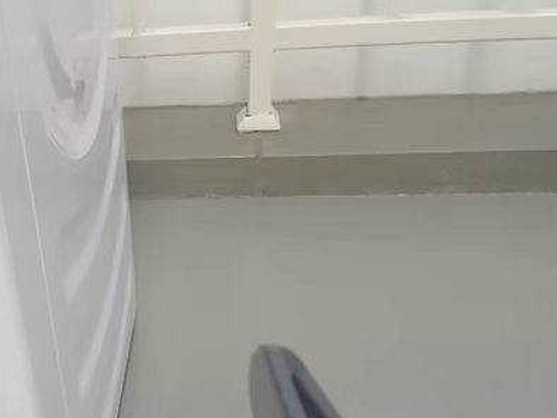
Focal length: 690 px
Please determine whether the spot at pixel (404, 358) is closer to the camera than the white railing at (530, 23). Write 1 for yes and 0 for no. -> 1
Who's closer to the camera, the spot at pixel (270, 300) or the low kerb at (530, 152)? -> Closer: the spot at pixel (270, 300)
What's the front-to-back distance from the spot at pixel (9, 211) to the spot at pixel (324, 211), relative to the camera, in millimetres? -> Around 769 mm, I think.
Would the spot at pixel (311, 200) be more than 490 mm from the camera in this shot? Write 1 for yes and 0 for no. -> 1
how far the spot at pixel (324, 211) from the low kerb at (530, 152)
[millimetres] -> Approximately 301 mm.
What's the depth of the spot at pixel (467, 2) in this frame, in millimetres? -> It's about 1171 mm away.
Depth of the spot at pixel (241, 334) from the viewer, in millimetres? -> I'd estimate 823 mm.
